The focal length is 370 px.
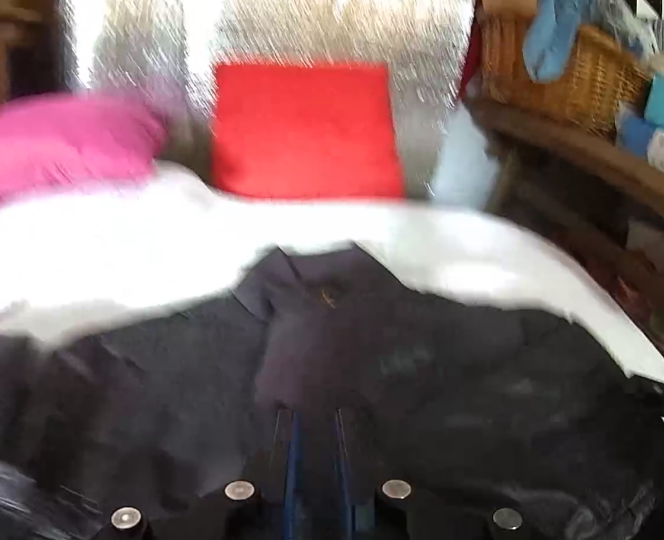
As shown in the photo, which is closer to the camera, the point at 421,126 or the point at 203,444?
the point at 203,444

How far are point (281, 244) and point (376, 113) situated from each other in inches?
21.12

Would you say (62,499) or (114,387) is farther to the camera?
(114,387)

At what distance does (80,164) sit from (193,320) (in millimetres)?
315

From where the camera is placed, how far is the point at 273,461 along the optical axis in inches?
3.05

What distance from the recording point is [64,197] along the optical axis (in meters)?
0.417

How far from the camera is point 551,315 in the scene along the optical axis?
0.375 metres

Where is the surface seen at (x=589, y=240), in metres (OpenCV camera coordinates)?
(0.765, -0.119, 0.887)

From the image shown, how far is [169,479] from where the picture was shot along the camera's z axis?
0.186 meters

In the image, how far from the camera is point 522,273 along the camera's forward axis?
0.497 meters

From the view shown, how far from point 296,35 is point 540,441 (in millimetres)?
971

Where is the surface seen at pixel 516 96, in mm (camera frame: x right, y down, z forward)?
(438, -430, 722)

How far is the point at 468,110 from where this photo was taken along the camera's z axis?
104.0 cm

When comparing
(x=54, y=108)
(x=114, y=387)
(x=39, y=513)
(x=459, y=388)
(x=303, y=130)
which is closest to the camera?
(x=39, y=513)

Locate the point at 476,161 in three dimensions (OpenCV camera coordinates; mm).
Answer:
(494, -387, 1150)

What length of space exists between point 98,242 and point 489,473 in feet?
1.679

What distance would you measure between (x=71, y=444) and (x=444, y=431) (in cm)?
27.1

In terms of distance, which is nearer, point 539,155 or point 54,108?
point 54,108

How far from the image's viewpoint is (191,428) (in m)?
0.224

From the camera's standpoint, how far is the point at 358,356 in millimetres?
305

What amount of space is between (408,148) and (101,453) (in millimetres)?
1054

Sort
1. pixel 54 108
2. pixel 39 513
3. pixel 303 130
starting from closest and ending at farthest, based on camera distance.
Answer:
pixel 39 513
pixel 54 108
pixel 303 130

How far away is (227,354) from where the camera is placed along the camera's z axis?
11.42 inches
